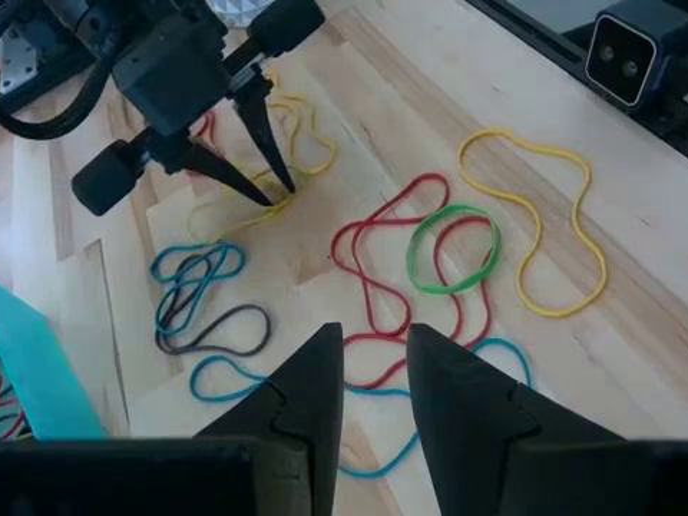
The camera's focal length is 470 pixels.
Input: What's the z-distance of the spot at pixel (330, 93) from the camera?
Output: The z-distance from the camera to the spot at pixel (330, 93) is 38.1 centimetres.
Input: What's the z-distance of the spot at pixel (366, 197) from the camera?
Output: The z-distance from the camera to the spot at pixel (366, 197) is 31.6 centimetres.
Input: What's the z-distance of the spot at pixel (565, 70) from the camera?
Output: The z-distance from the camera to the spot at pixel (565, 70) is 31.9 centimetres.
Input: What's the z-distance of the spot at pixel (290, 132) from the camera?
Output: The z-distance from the camera to the spot at pixel (290, 132) is 37.1 centimetres.
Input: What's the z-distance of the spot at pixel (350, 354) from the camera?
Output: The z-distance from the camera to the spot at pixel (350, 354) is 26.2 centimetres.
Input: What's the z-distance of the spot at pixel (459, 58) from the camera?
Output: The z-distance from the camera to the spot at pixel (459, 58) is 35.7 centimetres.
